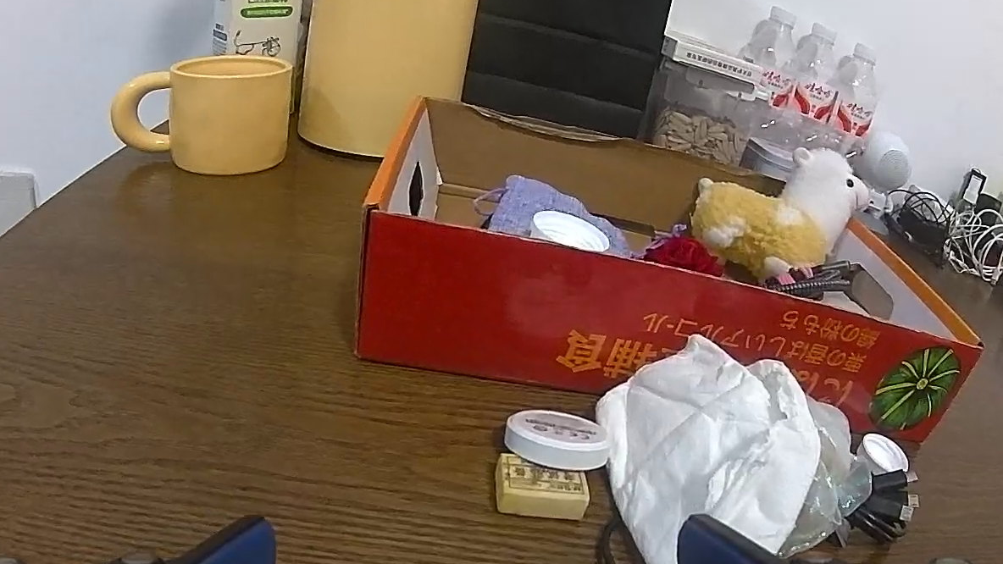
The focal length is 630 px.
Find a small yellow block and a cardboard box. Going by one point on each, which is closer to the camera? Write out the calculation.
Small yellow block: pixel (525, 488), depth: about 21.6 cm
Cardboard box: pixel (450, 297), depth: about 25.4 cm
Compare the depths: 21.6 < 25.4
Closer: small yellow block
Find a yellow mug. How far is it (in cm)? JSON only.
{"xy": [229, 102], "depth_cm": 39.8}
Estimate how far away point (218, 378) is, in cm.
25.0
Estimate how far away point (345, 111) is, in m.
0.476
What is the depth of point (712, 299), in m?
0.250
